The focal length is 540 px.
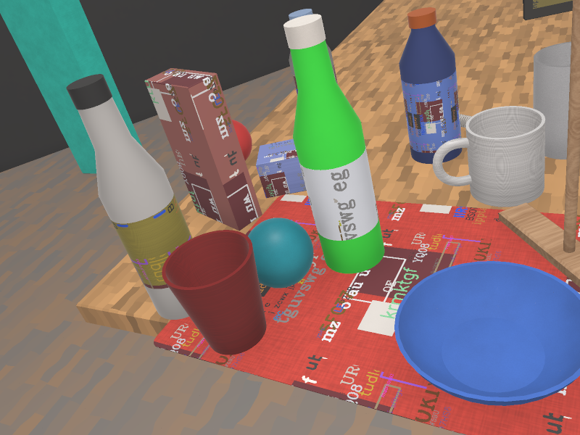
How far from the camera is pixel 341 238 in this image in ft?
1.608

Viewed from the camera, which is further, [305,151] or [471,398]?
[305,151]

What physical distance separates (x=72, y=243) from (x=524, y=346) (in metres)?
2.451

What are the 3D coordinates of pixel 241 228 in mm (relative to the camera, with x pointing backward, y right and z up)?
(-623, -57, -12)

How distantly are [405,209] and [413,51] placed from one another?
0.567 ft

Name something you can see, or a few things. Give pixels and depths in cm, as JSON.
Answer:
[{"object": "cup", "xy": [225, 299], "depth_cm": 41.8}, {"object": "box", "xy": [205, 145], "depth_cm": 56.8}, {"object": "bottle", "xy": [133, 192], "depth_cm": 44.4}]

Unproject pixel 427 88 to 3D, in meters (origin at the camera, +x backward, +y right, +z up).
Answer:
(-0.593, 0.152, 0.143)

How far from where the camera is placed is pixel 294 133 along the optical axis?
0.458 meters

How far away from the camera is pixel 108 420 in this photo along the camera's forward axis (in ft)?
5.168

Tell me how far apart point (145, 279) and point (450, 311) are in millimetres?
272

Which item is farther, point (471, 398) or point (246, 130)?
point (246, 130)

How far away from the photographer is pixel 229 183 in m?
0.595

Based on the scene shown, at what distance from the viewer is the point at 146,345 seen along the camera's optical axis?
180.7cm

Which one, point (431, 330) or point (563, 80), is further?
point (563, 80)

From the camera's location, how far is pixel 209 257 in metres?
0.477

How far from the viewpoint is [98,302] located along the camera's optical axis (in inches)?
22.61

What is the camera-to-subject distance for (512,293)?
41.9 cm

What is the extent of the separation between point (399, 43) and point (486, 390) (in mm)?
828
